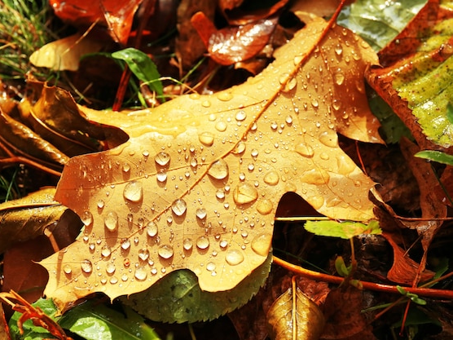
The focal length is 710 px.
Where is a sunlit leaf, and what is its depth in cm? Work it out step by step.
Pixel: (219, 172)
Edges: (46, 289), (376, 59)
Span in pixels = √((376 - 46)² + (289 - 59)²) = 402 px
Real span ≈ 13.7 cm
Depth = focal length · real span / span in pixels = 710 · 13.7 / 402 = 24.2 cm
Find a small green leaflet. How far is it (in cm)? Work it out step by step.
Pixel: (191, 298)
Edges: (125, 302), (263, 283)
Span in pixels = √((263 - 125)² + (302 - 283)²) = 139 px
Real span ≈ 4.8 cm
Depth = focal length · real span / span in pixels = 710 · 4.8 / 139 = 24.5 cm
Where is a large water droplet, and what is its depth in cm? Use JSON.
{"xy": [315, 177], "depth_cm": 24.6}
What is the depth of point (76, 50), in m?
0.305
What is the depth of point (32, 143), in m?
0.274
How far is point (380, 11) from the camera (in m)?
0.286
